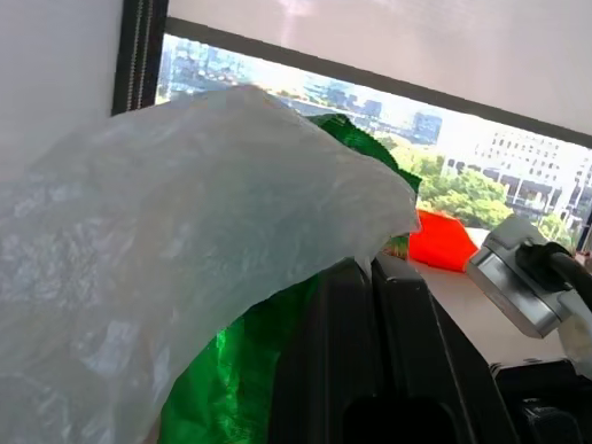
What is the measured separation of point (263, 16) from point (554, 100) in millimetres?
499

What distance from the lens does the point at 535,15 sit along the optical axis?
0.70 m

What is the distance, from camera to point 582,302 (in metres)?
0.13

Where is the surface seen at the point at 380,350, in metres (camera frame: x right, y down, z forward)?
(0.012, 0.019, 0.065)

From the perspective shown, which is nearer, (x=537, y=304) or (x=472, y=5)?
(x=537, y=304)

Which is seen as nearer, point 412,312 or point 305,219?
point 412,312

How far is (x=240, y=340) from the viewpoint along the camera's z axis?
9.9 cm

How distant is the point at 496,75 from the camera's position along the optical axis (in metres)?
0.71

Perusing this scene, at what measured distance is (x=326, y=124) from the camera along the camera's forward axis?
0.416ft

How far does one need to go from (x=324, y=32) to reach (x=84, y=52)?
31.9 centimetres

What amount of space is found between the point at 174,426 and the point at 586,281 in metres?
0.12

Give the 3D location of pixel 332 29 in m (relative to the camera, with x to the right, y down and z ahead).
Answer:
(0.051, -0.271, 0.646)

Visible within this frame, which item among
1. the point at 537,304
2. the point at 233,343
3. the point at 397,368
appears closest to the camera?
the point at 397,368

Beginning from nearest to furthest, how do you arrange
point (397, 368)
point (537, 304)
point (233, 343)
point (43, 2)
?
point (397, 368), point (233, 343), point (537, 304), point (43, 2)

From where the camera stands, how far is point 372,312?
0.231 ft

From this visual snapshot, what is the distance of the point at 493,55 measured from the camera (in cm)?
70.2

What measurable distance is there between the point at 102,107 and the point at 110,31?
97 millimetres

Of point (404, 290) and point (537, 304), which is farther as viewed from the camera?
point (537, 304)

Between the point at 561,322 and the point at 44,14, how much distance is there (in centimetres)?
64.9

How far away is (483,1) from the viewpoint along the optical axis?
2.210 feet

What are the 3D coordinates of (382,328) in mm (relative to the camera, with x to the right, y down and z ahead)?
(13, 16, 68)

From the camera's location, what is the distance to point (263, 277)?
9.9 cm

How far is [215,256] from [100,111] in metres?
0.60
